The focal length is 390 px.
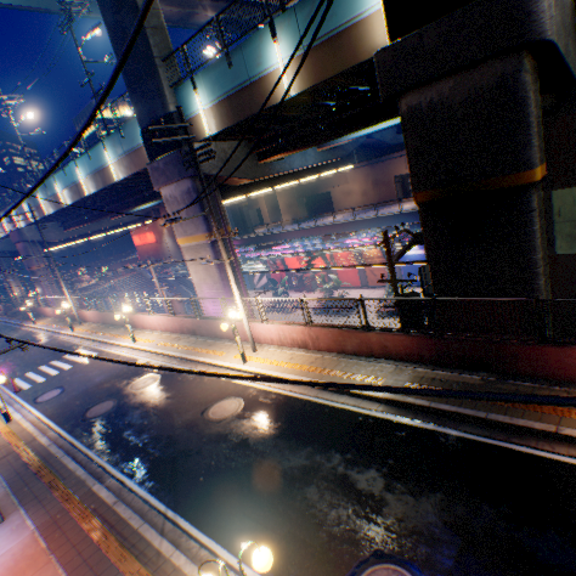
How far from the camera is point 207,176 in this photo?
19.2 m

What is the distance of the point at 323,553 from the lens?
7.20 meters

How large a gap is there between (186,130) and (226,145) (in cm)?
553

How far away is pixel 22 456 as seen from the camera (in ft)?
43.2

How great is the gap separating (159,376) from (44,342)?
59.9 feet

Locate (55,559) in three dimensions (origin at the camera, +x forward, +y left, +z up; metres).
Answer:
(8.39, 5.15, -6.00)

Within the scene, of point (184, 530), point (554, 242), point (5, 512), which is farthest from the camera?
point (554, 242)

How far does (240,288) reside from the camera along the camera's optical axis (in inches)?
827

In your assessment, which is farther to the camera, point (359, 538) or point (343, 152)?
point (343, 152)

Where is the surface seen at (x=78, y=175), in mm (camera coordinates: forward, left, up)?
(28221, 15311, 8204)

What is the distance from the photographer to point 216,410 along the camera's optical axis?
13.2 metres

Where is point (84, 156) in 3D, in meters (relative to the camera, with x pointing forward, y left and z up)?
(26.53, 13.96, 9.03)

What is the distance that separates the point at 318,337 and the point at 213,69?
39.2 feet

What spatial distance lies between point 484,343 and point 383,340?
3.11m

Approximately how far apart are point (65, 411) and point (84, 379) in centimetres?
327

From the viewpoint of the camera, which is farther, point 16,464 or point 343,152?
point 343,152

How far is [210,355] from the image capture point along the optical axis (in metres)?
17.6

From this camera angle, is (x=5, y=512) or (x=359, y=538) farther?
(x=5, y=512)

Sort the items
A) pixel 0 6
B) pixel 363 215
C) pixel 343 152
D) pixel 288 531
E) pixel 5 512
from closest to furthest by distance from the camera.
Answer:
pixel 288 531
pixel 5 512
pixel 343 152
pixel 0 6
pixel 363 215

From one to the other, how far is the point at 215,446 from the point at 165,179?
1415cm

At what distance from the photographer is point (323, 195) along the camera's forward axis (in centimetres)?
6776

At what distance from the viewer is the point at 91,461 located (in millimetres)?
12154

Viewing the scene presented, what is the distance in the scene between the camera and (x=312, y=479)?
29.7ft
